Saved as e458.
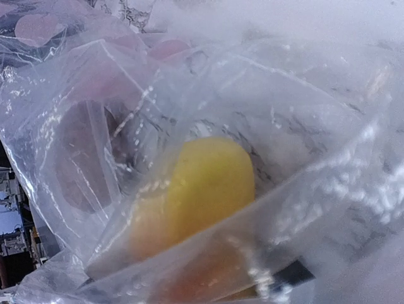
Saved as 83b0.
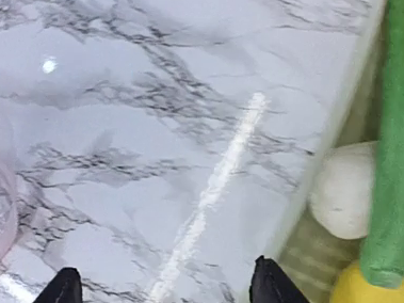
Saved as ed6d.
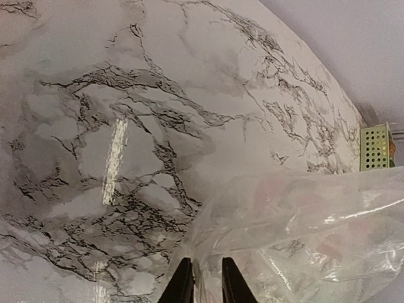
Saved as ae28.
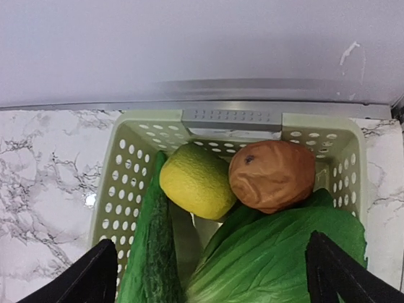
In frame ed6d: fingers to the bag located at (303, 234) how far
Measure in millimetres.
Roughly 175 mm.
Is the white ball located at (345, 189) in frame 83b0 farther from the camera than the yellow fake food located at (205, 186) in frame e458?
Yes.
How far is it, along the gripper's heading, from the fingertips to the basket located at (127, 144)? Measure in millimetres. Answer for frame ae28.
Roughly 134 mm.
